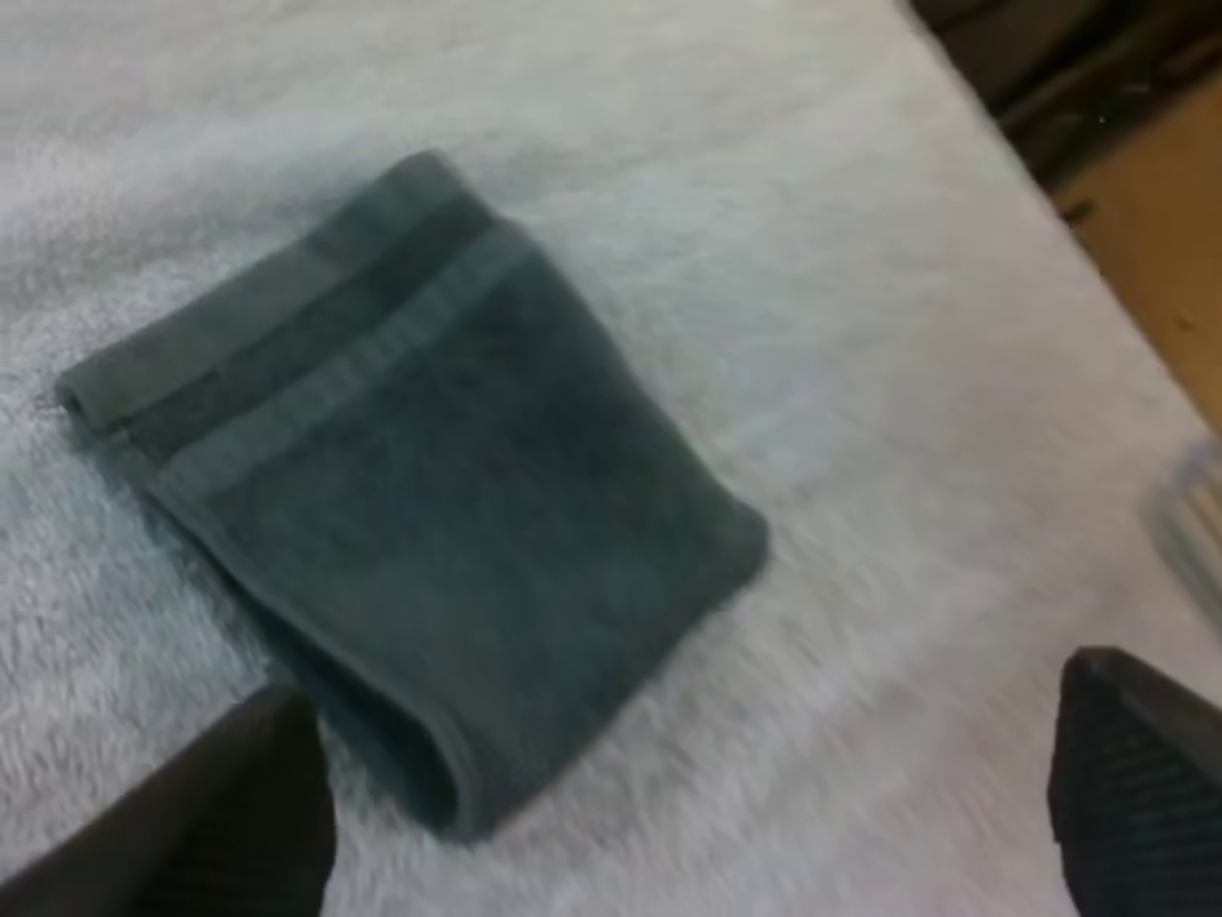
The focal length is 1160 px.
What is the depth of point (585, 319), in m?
0.361
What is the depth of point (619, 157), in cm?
39.9
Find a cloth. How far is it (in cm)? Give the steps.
Location: (396, 430)
Edges: (252, 270), (621, 704)
Size in pixels = √((621 - 252)² + (704 - 270)²) = 570 px
Actual size ≈ 15.5 cm
Distance = focal length · actual size / size in pixels = 1160 · 15.5 / 570 = 31.5 cm
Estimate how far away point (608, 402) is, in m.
0.354
